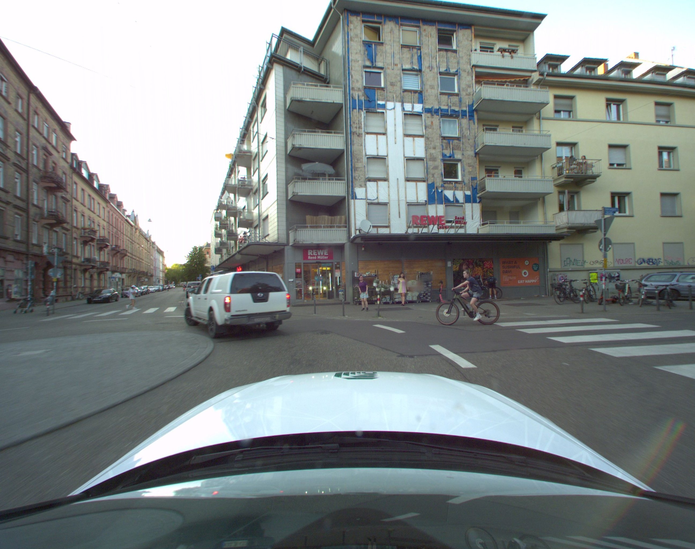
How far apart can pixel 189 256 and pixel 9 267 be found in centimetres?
5708

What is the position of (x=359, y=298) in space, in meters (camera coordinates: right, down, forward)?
(0.42, 1.39, 14.29)

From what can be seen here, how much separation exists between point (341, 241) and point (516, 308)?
30.2ft

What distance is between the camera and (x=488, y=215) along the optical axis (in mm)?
17693

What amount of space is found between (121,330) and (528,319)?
1345 centimetres

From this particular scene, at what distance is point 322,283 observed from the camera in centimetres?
1848

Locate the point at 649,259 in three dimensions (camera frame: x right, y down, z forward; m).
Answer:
(20.22, -0.94, 17.71)

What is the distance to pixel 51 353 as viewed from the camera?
209 inches

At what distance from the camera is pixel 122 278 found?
5277cm

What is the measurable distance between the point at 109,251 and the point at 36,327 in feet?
147

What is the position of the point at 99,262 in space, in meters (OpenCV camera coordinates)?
(-38.21, -1.51, 39.33)

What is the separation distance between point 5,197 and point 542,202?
3820 cm

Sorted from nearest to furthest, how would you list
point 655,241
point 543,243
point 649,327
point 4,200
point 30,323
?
point 649,327 → point 30,323 → point 543,243 → point 655,241 → point 4,200

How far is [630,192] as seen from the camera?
58.2ft

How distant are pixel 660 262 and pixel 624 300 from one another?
11160mm

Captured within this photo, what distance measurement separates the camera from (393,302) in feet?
47.8

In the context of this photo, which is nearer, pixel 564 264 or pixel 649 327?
pixel 649 327

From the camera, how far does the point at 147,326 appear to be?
30.8ft

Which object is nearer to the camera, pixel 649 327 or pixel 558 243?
pixel 649 327

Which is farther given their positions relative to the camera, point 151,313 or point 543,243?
point 543,243

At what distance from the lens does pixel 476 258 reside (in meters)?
15.9

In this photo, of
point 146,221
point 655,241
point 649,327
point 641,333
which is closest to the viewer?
point 641,333

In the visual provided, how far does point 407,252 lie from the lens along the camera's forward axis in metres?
15.3
